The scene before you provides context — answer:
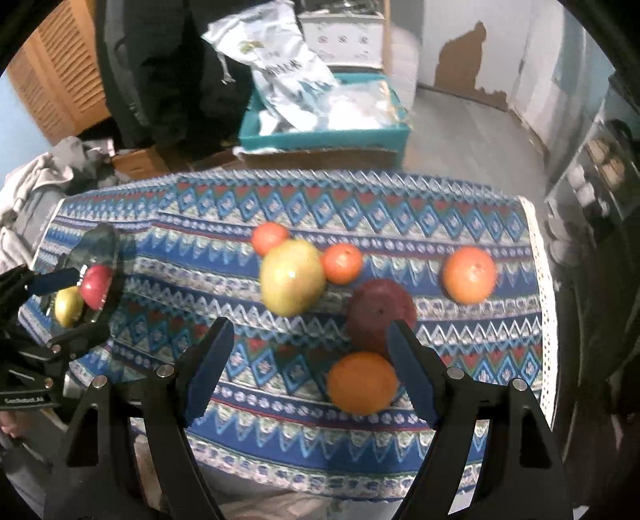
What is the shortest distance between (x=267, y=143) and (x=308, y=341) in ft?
1.255

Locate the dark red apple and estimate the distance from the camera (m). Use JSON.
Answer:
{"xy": [379, 315], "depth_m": 0.211}

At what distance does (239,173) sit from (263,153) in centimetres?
14.5

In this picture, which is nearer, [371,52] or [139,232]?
[139,232]

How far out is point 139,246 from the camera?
329 millimetres

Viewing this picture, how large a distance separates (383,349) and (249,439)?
16.5cm

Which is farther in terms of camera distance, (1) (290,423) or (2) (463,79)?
(2) (463,79)

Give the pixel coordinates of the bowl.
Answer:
[95,248]

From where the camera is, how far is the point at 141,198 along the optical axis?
382mm

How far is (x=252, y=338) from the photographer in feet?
0.873

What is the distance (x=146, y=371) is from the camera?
23.2cm

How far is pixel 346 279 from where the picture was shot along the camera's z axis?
26.1 cm

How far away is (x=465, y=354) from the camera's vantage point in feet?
0.736

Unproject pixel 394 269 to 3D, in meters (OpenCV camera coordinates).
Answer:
(0.102, 0.013, 0.286)

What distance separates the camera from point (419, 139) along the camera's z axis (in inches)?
35.65

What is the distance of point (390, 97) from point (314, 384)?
0.467 m

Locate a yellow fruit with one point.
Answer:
(68, 305)

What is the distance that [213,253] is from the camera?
0.313m

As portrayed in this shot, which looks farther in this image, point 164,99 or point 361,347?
point 164,99

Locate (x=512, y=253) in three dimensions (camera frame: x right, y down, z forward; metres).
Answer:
(0.278, -0.008, 0.254)
